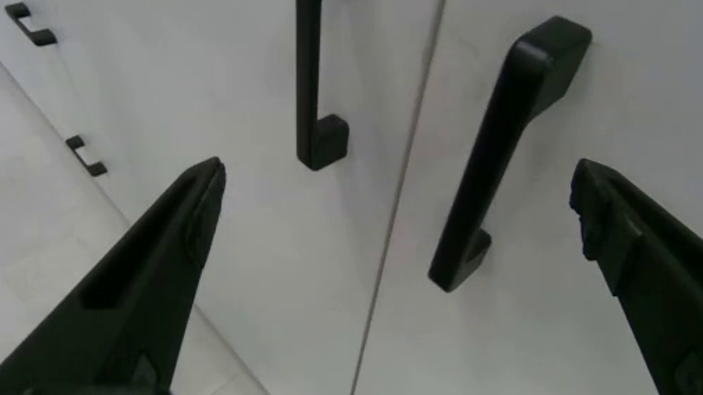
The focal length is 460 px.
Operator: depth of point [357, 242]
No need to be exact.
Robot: Roughly 9 inches.
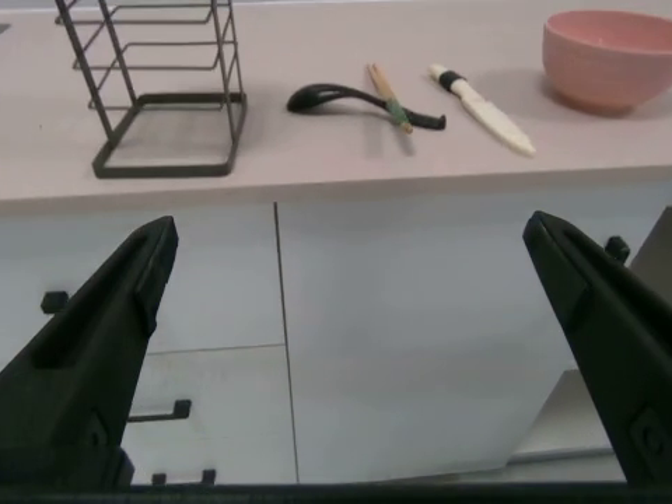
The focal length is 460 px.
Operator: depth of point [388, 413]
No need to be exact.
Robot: Roughly 27 inches.
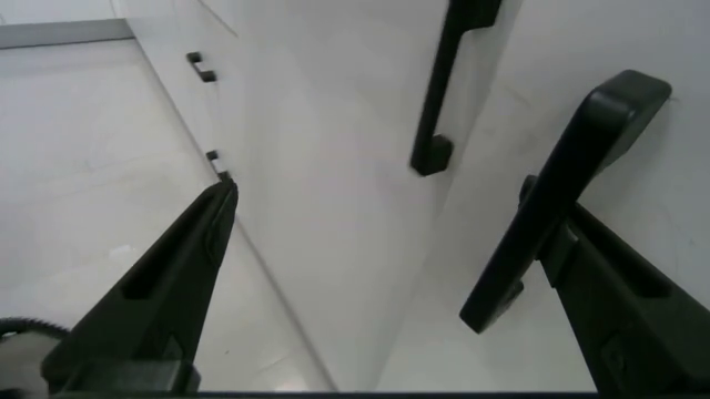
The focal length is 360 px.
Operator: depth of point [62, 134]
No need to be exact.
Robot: Roughly 43 inches.
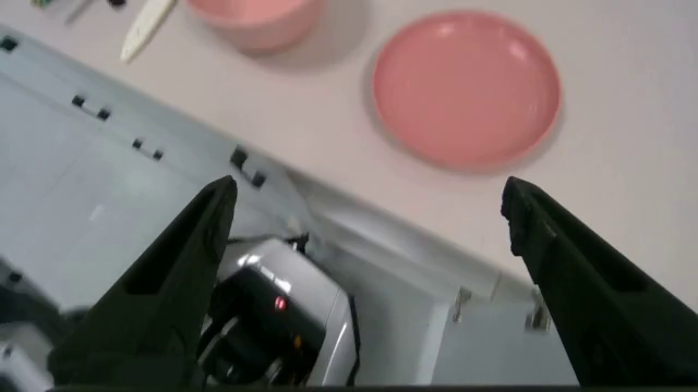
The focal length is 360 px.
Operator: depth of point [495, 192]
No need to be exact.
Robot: Roughly 12 inches.
